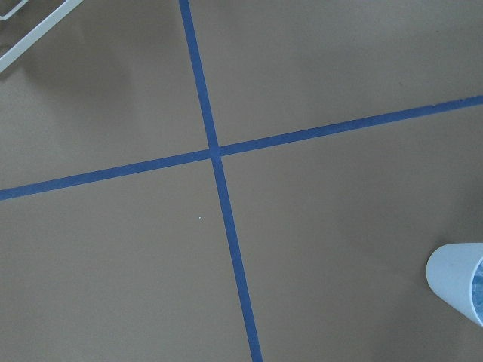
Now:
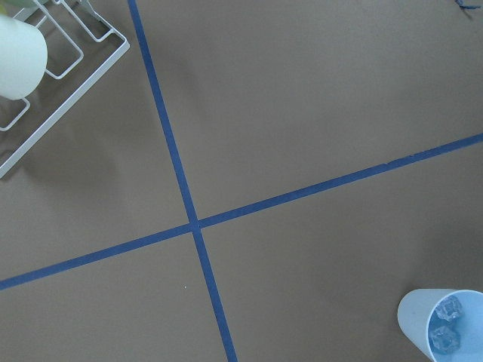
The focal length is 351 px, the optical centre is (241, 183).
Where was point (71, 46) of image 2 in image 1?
out of view
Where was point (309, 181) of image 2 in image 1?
[347, 116]
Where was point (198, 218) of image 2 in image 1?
[220, 144]
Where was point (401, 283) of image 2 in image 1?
[432, 236]
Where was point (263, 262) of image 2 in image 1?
[286, 200]
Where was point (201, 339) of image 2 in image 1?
[212, 275]
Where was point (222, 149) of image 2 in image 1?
[252, 69]
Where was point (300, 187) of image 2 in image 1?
[336, 121]
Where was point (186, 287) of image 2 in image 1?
[199, 218]
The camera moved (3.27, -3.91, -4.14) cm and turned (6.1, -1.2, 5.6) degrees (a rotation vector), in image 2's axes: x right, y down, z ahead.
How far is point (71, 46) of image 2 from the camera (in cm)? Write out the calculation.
In image 1: out of view, so can't triangulate
Estimated depth ≈ 43.0 cm
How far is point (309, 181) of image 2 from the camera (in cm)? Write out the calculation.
In image 1: (347, 116)
Lens distortion: small
Corrected for the turn = (347, 116) rotated by (-6.1, 1.2, -5.6) degrees = (348, 144)
Parallax in x = 348 − 309 = 39 px
Pixels from centre = 348 − 241 = 107 px
Depth = (focal length × move right − pixels from centre × move ahead) / parallax = (351 × 3.27 − 107 × (-4.14)) / 39 = (1147.77 − (-442.98)) / 39 = 1590.75 / 39 = 40.8 cm
